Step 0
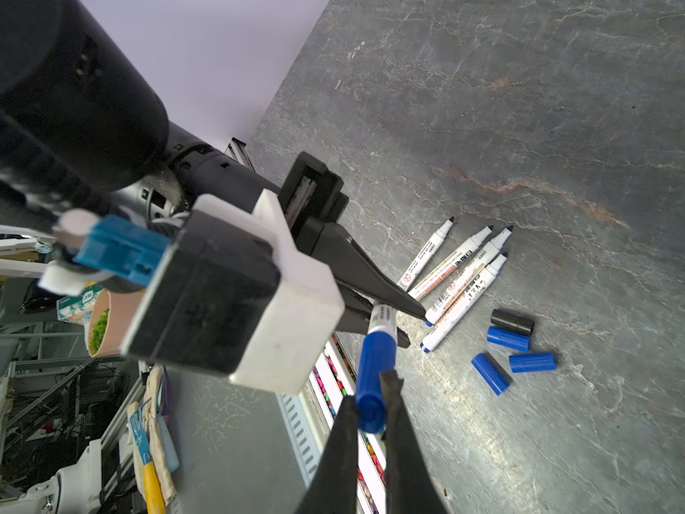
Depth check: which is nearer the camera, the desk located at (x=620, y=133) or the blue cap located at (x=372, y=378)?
the blue cap
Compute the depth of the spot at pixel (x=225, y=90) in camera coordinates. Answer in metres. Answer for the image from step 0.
0.602 meters
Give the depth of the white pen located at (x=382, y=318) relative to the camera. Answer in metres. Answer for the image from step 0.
0.135 meters
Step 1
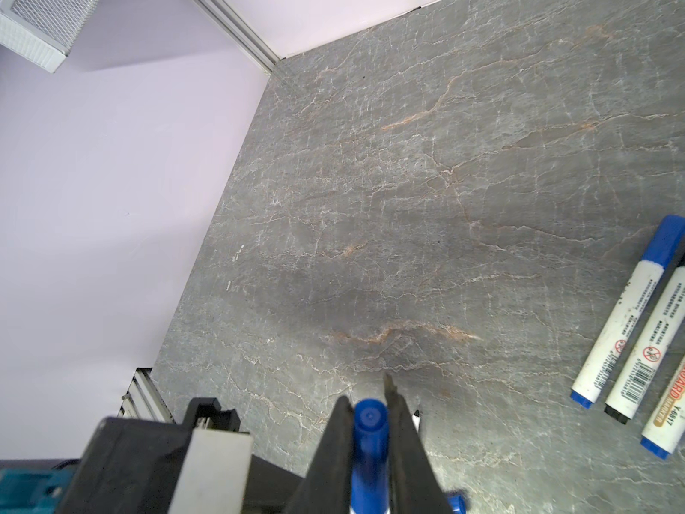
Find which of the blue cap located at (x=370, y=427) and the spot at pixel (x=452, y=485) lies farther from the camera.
the spot at pixel (x=452, y=485)
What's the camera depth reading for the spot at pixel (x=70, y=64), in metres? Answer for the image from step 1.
0.510 meters
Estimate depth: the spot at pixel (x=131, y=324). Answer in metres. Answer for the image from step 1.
0.627 meters
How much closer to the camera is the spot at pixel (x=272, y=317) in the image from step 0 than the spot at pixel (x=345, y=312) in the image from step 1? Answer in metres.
0.276 meters
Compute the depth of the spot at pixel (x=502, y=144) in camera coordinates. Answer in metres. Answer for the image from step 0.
0.285 meters
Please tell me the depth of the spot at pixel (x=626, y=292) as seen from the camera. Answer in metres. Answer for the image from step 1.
0.183 meters
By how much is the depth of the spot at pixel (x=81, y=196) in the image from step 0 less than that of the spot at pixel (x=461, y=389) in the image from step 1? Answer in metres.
0.165 meters
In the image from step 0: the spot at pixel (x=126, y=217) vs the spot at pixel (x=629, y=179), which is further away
the spot at pixel (x=629, y=179)
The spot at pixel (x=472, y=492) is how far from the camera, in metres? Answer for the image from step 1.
0.222 meters
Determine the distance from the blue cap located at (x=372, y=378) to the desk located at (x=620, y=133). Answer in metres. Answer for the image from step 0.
0.292 meters
